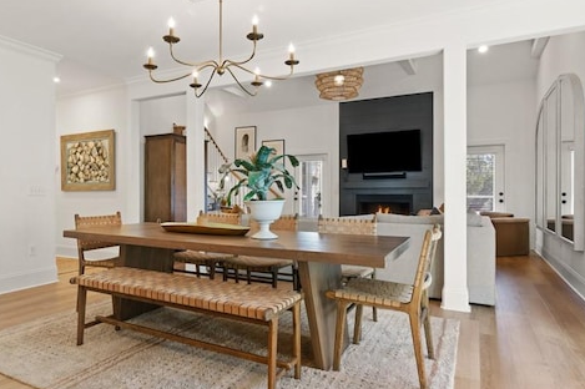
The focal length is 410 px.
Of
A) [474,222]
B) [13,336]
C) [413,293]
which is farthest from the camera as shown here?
[474,222]

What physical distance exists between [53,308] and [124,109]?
323 cm

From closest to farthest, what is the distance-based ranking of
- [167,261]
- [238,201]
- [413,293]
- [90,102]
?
[413,293] < [167,261] < [90,102] < [238,201]

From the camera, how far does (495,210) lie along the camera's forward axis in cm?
758

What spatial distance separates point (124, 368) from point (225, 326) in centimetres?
86

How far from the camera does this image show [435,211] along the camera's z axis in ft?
18.3

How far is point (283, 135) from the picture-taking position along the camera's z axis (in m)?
8.55

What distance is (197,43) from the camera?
4.10 m

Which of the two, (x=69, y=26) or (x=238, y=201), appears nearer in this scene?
(x=69, y=26)

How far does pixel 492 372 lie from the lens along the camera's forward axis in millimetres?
2300

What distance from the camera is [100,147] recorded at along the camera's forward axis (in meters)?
5.79

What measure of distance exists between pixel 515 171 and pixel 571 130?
252 centimetres

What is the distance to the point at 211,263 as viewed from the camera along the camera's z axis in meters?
3.34

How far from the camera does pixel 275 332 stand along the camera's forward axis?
1838mm

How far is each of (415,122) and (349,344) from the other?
18.6 ft

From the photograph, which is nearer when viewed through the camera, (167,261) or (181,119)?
(167,261)

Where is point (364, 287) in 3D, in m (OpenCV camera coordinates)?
(0.39, 0.51, 2.29)

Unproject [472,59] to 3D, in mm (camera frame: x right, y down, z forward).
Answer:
(2616, -1986, 6445)

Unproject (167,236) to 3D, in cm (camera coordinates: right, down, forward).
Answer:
(-76, 25, 240)

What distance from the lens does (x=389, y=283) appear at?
7.88ft

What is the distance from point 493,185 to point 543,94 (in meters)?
1.81

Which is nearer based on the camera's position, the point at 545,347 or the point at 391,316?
the point at 545,347

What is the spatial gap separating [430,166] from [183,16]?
5.21 metres
